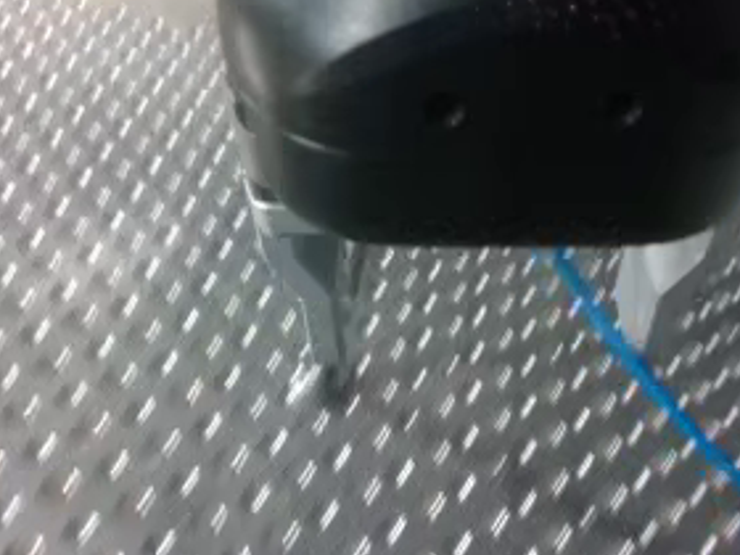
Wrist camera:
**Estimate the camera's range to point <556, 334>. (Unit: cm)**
30.9 cm

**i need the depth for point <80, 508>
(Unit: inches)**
8.6 in

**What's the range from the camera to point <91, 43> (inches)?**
15.7 in

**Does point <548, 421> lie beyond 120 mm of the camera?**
yes

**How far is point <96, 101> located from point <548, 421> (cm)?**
23.8 cm

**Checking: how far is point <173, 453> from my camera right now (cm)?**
23.6 cm

